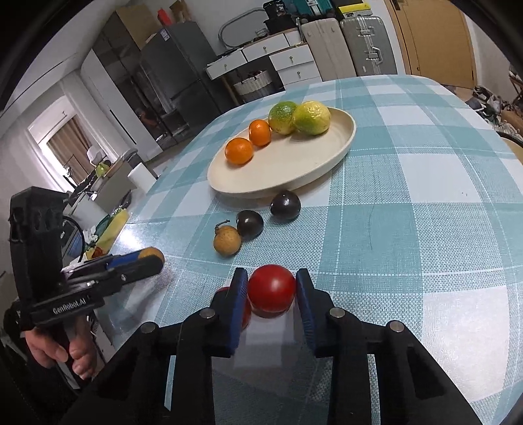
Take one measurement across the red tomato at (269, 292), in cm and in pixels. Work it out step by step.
Physical size ≈ 3.1 cm
Endpoints: (266, 312), (276, 264)
Size in the image = sqrt((276 - 266)^2 + (312 - 264)^2) = 49 px
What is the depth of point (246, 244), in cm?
18.9
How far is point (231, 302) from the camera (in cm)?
8.7
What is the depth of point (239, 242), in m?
0.179
